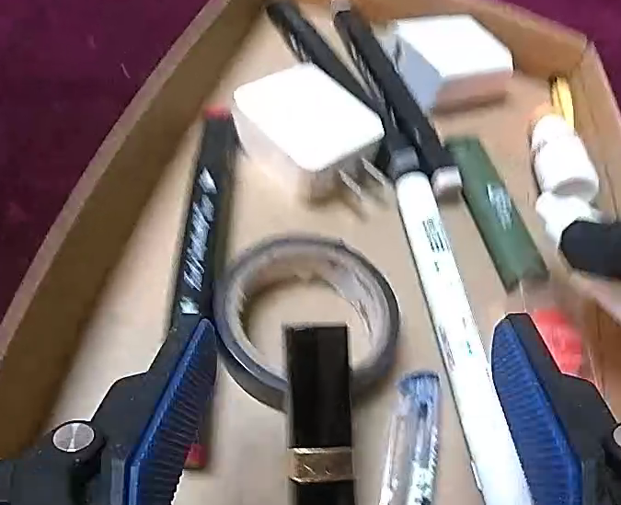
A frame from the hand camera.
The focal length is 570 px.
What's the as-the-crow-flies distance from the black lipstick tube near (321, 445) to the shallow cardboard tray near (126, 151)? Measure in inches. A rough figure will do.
5 inches
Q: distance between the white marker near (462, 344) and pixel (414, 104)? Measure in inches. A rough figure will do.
5 inches
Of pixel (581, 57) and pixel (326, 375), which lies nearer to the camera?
pixel (326, 375)
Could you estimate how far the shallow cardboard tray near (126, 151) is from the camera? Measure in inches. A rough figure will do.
7 inches
